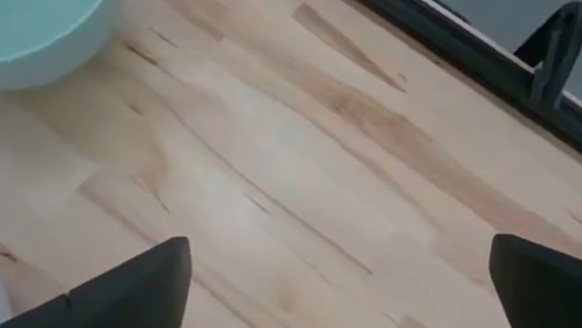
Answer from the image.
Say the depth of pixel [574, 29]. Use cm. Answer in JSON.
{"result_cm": 32.2}
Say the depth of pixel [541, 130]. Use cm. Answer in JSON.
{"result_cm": 34.5}
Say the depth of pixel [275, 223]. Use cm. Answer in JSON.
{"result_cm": 29.3}
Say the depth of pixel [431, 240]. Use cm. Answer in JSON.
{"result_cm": 30.2}
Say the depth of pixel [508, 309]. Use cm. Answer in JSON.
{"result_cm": 9.7}
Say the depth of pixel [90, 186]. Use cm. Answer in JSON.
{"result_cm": 28.7}
